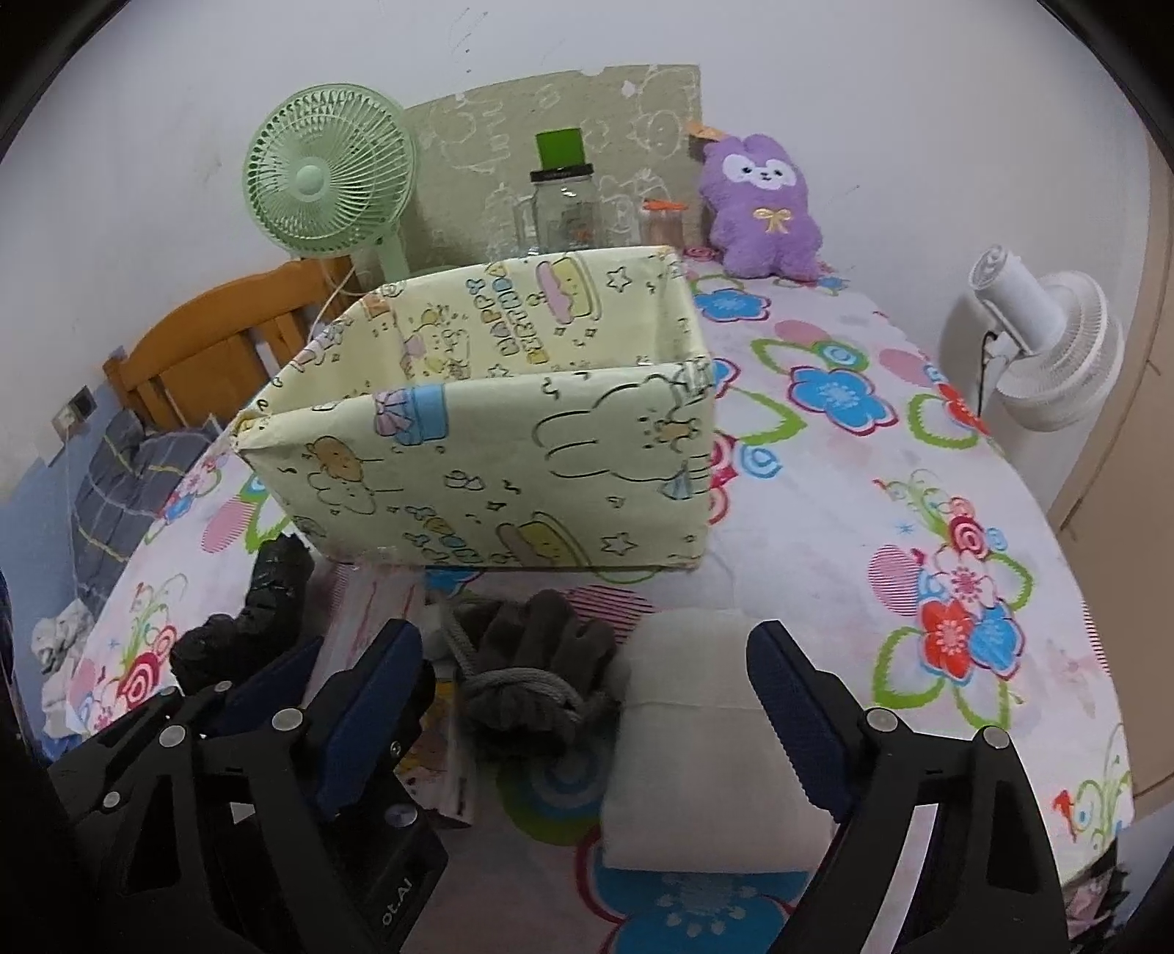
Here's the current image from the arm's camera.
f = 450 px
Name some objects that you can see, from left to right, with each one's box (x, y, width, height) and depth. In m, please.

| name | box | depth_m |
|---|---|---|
| black plastic bag | [169, 536, 145, 159] | 0.156 |
| yellow fabric storage box | [233, 247, 481, 322] | 0.134 |
| gray cloth bundle | [444, 590, 172, 165] | 0.128 |
| glass jar | [531, 164, 69, 88] | 0.415 |
| folded white cloth | [601, 609, 233, 264] | 0.112 |
| glass jar | [640, 200, 48, 52] | 0.465 |
| purple plush toy | [699, 134, 123, 147] | 0.409 |

